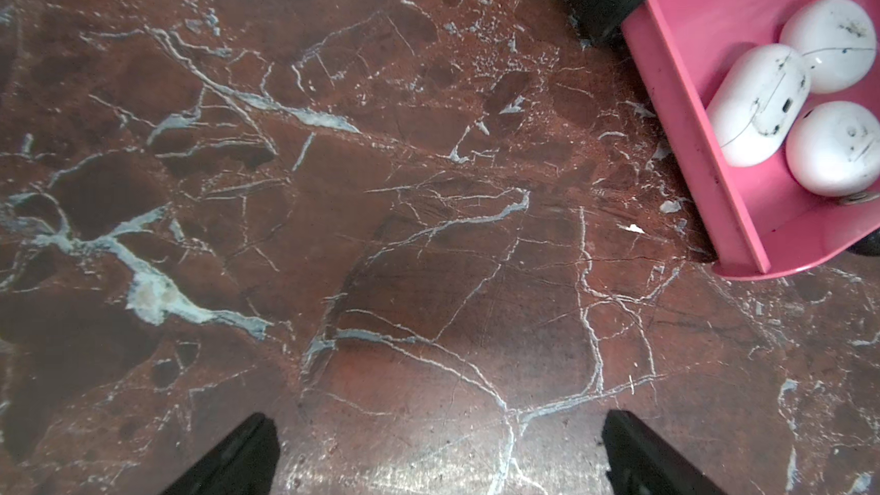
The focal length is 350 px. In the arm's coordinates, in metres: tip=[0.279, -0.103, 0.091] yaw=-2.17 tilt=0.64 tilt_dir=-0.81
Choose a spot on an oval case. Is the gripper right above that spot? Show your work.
Oval case: at (758, 106)
Where the gripper would land: (415, 363)
Offset right in the image ≈ 0.170 m
Offset up in the image ≈ 0.120 m
Image right, in the arm's axes = (cos(yaw), sin(yaw)) = (cos(-2.17), sin(-2.17)) = (-0.564, -0.826)
Image up, in the arm's axes = (-sin(yaw), cos(yaw)) = (0.826, -0.564)
Move = offset right * image right + offset up * image up = 0.170 * (-0.564, -0.826) + 0.120 * (0.826, -0.564) = (0.003, -0.208) m
Goal = tip + move = (0.279, -0.103) + (0.003, -0.208) = (0.282, -0.311) m
Distance to move = sqrt(0.003^2 + (-0.208)^2) = 0.208 m
Lined up (within 0.02 m)? 0.208 >= 0.02, so no
